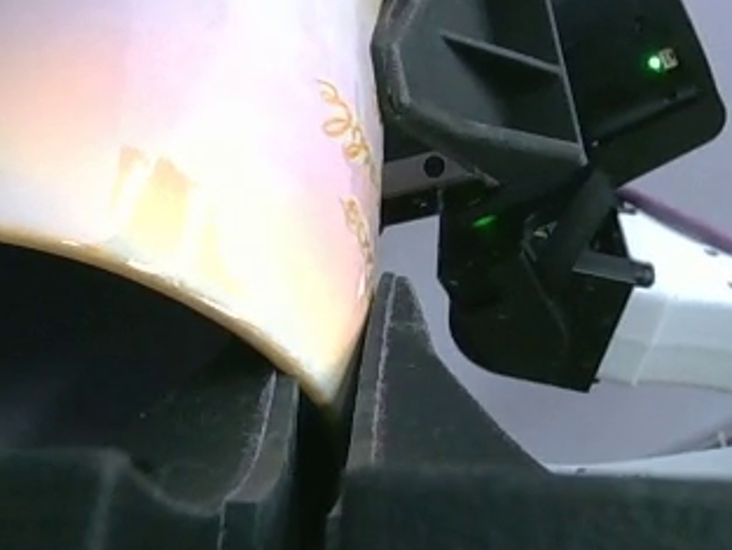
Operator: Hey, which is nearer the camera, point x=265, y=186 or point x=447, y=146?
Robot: point x=265, y=186
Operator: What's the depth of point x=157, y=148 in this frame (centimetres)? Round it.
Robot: roughly 10cm
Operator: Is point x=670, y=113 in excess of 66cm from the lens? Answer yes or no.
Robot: no
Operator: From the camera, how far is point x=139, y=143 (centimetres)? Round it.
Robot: roughly 10cm
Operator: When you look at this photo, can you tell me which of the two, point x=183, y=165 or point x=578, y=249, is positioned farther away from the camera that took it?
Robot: point x=578, y=249
